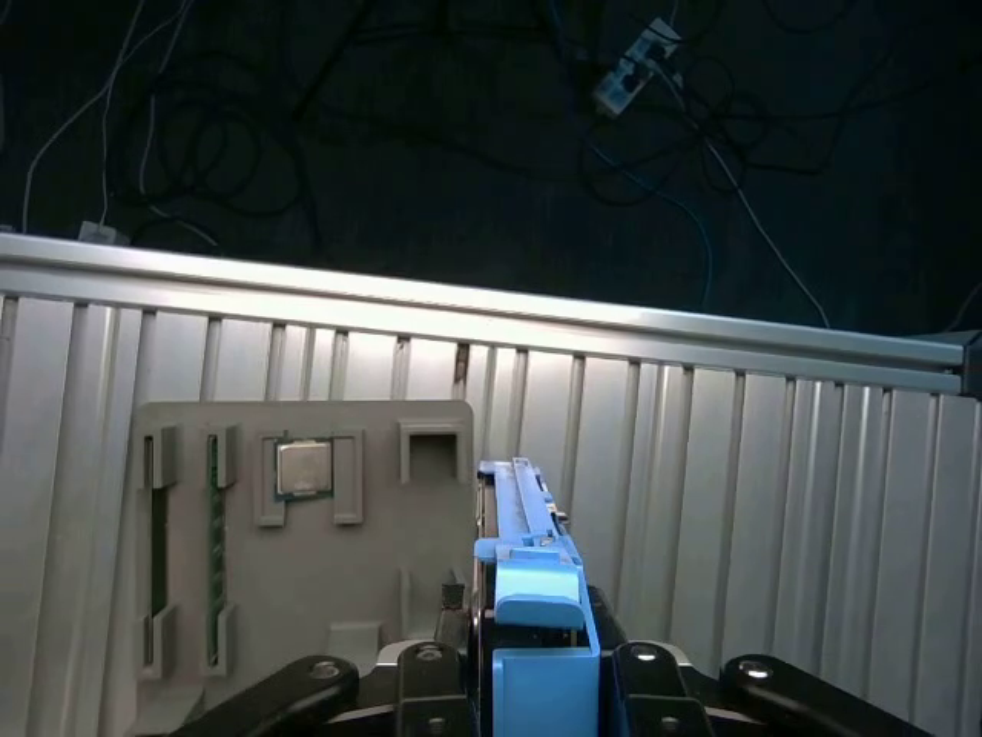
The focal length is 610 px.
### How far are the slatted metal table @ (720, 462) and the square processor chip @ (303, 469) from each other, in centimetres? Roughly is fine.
29

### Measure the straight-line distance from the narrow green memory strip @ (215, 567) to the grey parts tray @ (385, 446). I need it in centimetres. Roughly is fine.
12

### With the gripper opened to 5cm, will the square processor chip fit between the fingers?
yes

